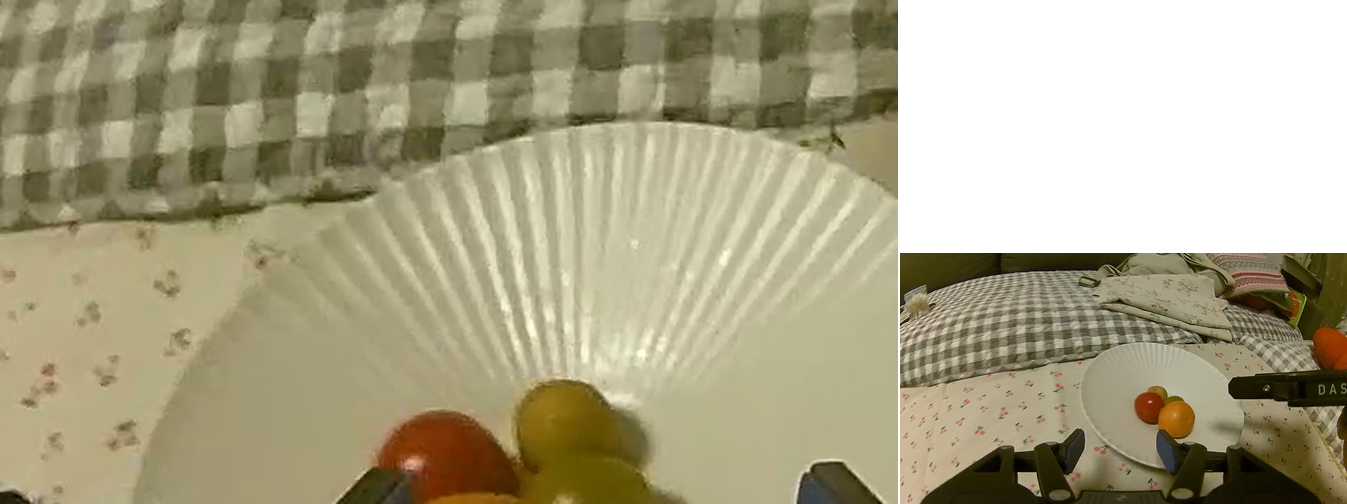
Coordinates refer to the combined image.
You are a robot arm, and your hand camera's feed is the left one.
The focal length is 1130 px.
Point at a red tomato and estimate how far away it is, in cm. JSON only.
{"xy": [446, 455], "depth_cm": 25.8}
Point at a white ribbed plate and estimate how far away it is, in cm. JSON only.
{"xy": [683, 218], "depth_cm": 31.0}
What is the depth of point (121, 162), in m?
0.42
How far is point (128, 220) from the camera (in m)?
0.43
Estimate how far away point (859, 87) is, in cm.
34.2
